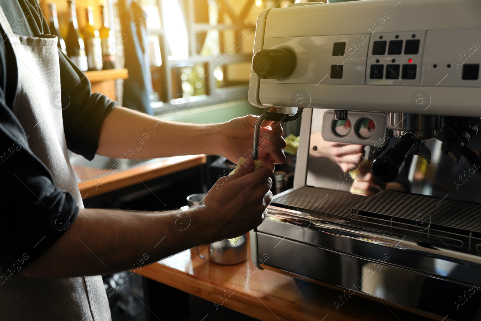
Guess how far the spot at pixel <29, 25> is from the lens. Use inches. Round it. approx. 40 inches
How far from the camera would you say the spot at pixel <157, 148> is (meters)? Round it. approx. 1.18 meters
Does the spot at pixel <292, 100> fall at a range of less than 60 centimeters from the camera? no
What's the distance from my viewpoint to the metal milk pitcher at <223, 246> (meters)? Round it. approx. 1.07 meters
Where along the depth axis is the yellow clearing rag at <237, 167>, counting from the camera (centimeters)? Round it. approx. 97 centimeters
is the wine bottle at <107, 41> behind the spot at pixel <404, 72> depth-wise yes
